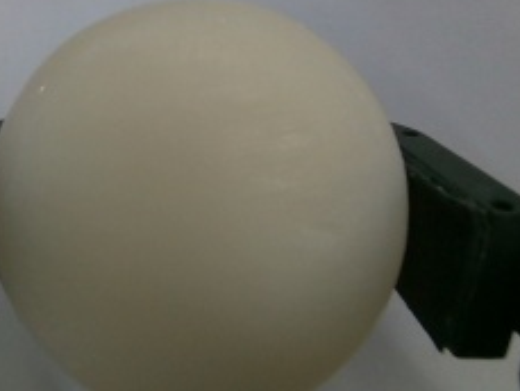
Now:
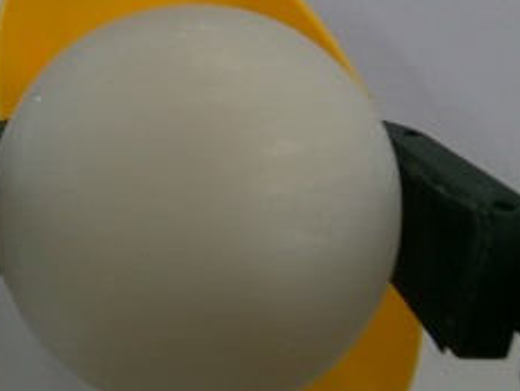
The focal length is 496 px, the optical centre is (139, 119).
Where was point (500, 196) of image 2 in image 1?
on the gripper
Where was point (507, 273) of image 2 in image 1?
on the gripper
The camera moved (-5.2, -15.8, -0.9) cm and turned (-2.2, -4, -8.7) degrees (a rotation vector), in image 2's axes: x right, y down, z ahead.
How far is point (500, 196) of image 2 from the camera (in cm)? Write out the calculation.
In image 1: it moves with the camera, so can't triangulate
Estimated depth ≈ 6.7 cm
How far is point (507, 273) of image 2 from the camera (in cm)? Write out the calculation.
In image 1: it moves with the camera, so can't triangulate
Estimated depth ≈ 6.5 cm
